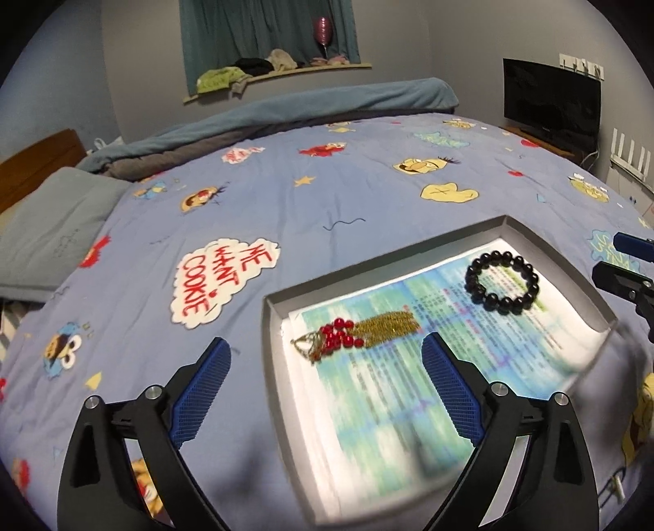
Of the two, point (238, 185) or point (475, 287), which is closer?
point (475, 287)

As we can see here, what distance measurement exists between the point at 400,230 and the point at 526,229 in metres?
0.16

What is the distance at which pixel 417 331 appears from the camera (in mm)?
203

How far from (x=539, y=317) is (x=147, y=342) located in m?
0.42

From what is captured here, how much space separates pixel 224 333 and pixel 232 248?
0.474 feet

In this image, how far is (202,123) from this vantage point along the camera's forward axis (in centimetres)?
83.7

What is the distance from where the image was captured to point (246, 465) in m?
0.14

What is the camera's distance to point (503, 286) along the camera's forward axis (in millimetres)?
214

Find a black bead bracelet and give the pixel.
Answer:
(502,282)

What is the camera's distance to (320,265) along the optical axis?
0.28 meters

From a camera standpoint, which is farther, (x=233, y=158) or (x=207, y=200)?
(x=233, y=158)

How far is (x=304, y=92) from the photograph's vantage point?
90.3 centimetres

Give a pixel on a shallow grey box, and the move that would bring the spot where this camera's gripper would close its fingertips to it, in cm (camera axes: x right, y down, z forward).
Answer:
(384, 262), offset (5.5, -4.2, 10.6)

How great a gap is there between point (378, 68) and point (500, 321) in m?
2.42

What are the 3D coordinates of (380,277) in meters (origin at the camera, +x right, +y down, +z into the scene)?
(0.053, 0.008, 0.244)

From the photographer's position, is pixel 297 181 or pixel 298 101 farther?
pixel 298 101

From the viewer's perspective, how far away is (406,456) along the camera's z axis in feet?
0.42

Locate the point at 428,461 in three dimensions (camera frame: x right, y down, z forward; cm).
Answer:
(6.8, 12.7, 12.1)

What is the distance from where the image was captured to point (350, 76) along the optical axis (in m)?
1.73
